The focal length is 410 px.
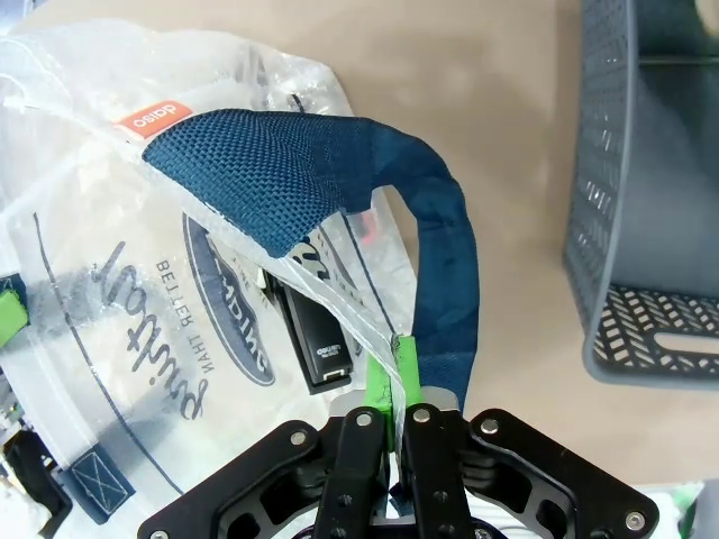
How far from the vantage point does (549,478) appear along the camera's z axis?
7.9 cm

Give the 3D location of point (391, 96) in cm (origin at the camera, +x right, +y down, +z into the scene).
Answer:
(3.1, -14.9, 30.5)

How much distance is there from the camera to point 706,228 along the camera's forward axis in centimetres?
23.4

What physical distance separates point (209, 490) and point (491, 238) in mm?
280

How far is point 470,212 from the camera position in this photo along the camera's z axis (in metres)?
0.310

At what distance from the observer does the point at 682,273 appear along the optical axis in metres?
0.253

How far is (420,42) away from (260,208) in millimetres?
242

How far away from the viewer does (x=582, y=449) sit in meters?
0.329

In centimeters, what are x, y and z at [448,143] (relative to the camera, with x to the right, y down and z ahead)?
(7.4, -10.8, 30.0)

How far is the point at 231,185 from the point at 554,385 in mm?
318

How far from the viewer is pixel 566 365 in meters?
0.314

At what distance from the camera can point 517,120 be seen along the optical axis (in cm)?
27.5

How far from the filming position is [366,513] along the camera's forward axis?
0.074 metres

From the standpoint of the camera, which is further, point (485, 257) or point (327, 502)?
point (485, 257)

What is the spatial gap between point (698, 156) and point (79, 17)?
0.727m

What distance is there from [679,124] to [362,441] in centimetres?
31.6

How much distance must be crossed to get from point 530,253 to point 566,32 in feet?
0.582

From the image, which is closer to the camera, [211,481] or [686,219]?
[211,481]

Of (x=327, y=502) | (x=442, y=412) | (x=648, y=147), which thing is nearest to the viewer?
(x=327, y=502)

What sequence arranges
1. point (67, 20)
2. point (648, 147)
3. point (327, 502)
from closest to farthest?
point (327, 502), point (648, 147), point (67, 20)

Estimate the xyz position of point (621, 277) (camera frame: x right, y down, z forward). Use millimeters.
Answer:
(210, -3, 274)

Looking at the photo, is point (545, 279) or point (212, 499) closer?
point (212, 499)

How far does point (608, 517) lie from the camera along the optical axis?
63 millimetres
